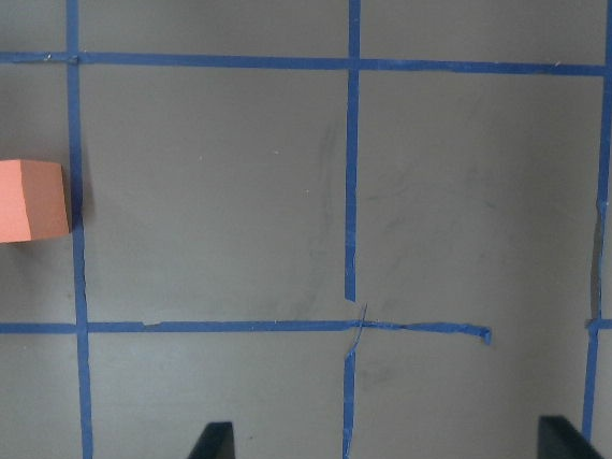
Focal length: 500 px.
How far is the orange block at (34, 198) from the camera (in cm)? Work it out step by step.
Physical size ≈ 6.2 cm
Edge pixels: (34, 161), (34, 239)
Size in the image = 239 - 161 = 78 px
Depth = focal length * physical size / size in the image = 500 * 6.2 / 78 = 39.7 cm
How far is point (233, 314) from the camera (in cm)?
46.0
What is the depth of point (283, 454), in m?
0.480
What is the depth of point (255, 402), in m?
0.472
